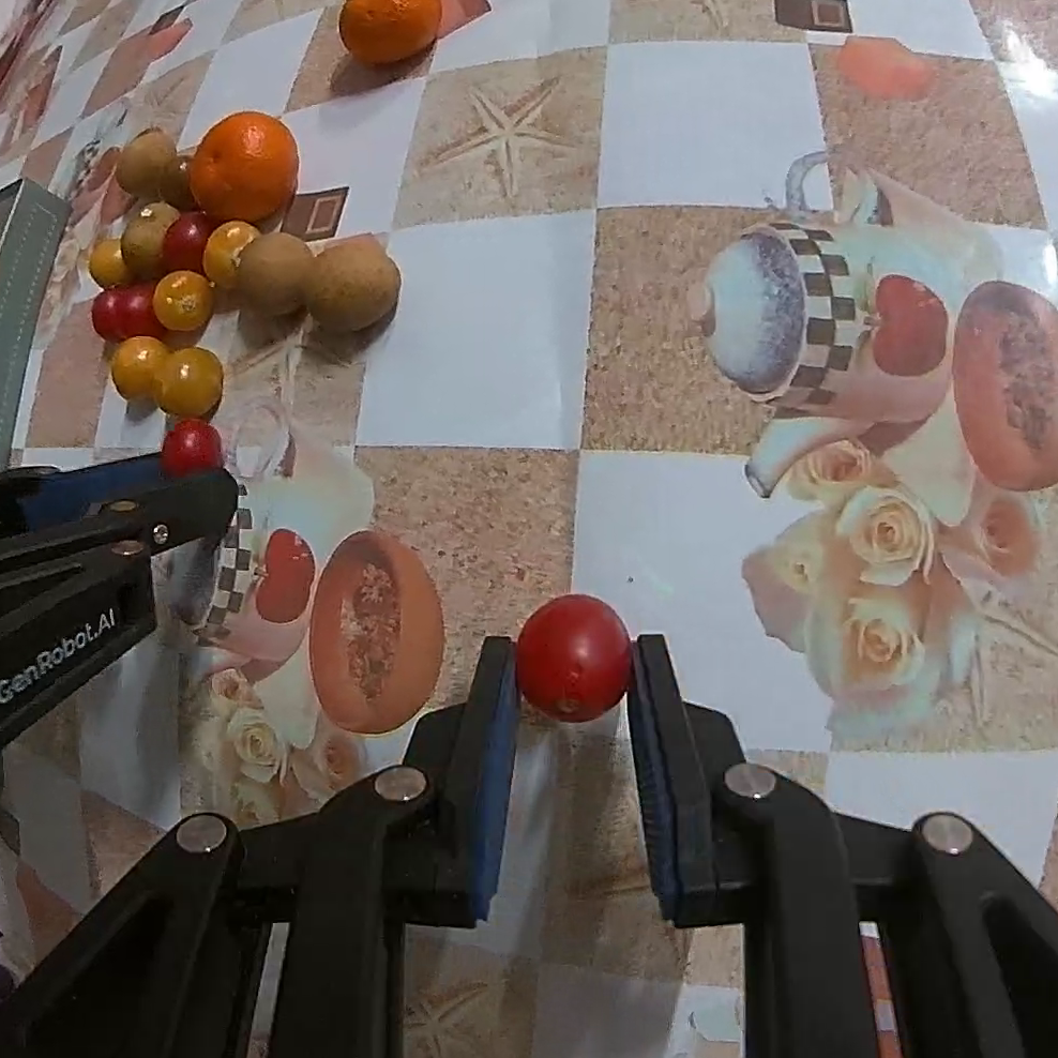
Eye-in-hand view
**Question:** Looking from the camera, should the label 'the orange at x=243, y=175 is on the right of the red tomato at x=571, y=649' be rejected?
**Answer:** Yes.

**Question:** Which direction should the orange at x=243, y=175 be pushed, toward the camera or away from the camera, so it ends up the same distance from the lens as the red tomato at x=571, y=649?
**Answer:** Toward the camera.

**Question:** Tallying items from right to left across the image, does the orange at x=243, y=175 get tallied before the red tomato at x=571, y=649?
**Answer:** No.

